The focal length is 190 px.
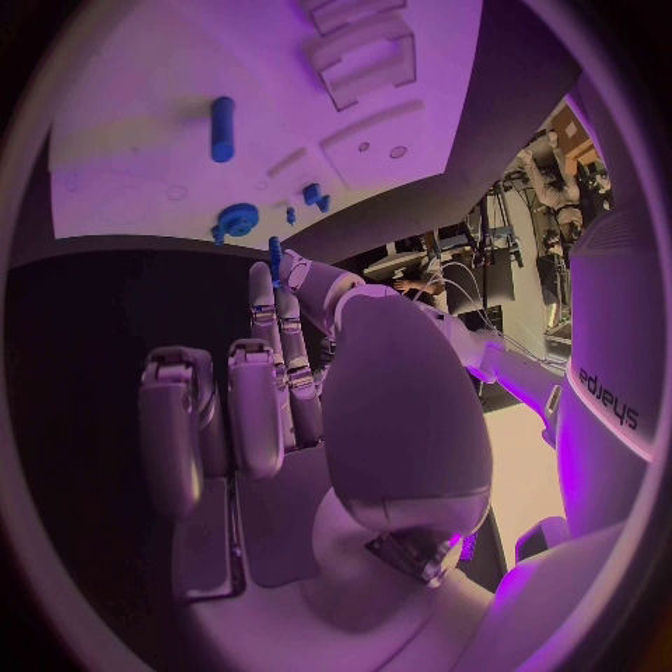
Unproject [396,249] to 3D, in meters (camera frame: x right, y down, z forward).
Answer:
(0.611, -0.642, 1.615)

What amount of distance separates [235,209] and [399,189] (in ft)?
0.905

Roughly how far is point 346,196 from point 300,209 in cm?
7.7

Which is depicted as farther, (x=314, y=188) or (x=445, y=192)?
(x=445, y=192)

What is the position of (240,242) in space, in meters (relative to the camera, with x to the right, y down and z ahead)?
(-0.175, -0.143, 0.318)

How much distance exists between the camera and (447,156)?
195 mm

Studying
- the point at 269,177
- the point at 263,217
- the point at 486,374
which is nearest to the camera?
the point at 269,177

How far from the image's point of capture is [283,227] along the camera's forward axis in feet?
1.054

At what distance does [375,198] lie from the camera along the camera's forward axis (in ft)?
1.020

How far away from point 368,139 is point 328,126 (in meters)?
0.047

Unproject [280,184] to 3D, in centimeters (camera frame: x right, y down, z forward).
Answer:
(-6.3, -15.2, 20.0)

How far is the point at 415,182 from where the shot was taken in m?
0.272

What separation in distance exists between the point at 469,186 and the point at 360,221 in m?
0.261

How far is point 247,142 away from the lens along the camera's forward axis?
126 millimetres

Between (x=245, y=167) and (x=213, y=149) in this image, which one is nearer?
(x=213, y=149)

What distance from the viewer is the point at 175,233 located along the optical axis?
0.654 feet

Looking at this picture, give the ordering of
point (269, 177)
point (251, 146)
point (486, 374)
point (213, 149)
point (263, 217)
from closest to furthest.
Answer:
point (213, 149) < point (251, 146) < point (269, 177) < point (263, 217) < point (486, 374)

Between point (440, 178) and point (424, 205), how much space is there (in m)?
0.105

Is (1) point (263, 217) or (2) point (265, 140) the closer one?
(2) point (265, 140)

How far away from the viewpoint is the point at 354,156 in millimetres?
179

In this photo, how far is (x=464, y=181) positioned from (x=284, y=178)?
34.6 cm

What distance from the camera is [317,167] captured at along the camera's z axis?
18.9cm

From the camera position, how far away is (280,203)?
0.804ft
